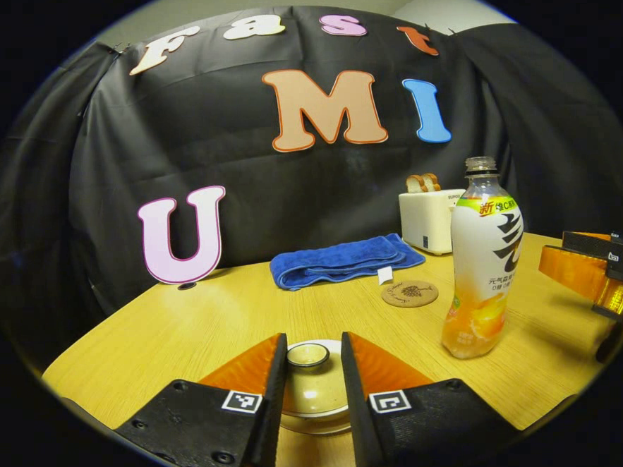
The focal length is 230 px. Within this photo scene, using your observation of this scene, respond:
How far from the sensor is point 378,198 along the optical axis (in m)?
0.643

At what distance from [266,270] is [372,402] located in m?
0.520

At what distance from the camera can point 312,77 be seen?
1.802 feet

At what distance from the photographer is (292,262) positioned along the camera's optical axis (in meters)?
0.475

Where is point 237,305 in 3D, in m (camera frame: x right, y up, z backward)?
(-0.130, -0.142, -0.363)

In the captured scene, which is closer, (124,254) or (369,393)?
(369,393)

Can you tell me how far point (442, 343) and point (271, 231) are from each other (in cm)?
53.5

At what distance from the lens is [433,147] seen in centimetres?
61.8

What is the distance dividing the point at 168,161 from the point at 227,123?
0.223 m

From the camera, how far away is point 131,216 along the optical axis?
1.776 feet

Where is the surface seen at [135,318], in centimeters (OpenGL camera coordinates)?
(-34.3, -18.4, -30.8)

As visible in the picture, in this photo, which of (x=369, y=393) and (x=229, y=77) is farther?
(x=229, y=77)

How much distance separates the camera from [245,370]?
9.4 cm

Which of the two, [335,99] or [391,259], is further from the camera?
[335,99]

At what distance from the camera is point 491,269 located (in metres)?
0.108

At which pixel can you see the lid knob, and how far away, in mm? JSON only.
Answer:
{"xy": [307, 355], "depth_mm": 122}

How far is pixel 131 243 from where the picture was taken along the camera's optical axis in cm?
53.8

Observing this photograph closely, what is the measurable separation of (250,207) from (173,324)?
41.0 cm
